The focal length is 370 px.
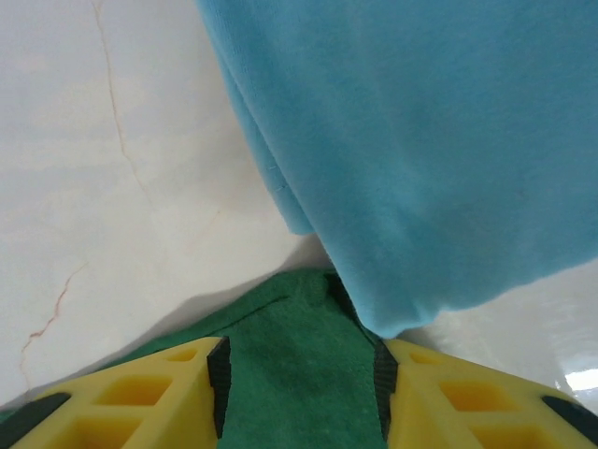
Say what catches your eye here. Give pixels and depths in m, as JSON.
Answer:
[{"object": "folded sky-blue t-shirt", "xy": [420, 140], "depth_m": 0.092}]

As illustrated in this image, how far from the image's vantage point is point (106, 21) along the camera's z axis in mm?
126

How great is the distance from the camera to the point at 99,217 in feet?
0.486

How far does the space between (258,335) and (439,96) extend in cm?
9.7

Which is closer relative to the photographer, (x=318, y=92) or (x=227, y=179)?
(x=318, y=92)

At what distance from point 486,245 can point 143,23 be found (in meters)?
0.127

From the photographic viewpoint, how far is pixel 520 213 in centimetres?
9.0

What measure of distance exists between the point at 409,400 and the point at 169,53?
12.2cm

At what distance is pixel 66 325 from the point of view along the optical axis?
0.170m

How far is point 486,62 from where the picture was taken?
0.083 meters

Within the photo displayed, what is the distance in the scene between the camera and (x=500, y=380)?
0.069m

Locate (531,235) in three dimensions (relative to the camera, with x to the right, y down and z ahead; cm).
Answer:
(5.8, 0.3, 9.1)

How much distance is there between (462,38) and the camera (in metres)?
0.084

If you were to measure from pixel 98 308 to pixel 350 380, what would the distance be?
11.3 cm

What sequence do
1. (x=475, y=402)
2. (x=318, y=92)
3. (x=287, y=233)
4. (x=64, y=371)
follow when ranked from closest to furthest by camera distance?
(x=475, y=402) → (x=318, y=92) → (x=287, y=233) → (x=64, y=371)

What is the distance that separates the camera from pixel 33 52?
13.9 cm

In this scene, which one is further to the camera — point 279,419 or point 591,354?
point 279,419

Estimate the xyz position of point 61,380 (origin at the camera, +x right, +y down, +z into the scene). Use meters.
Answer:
(-0.118, 0.078, 0.182)
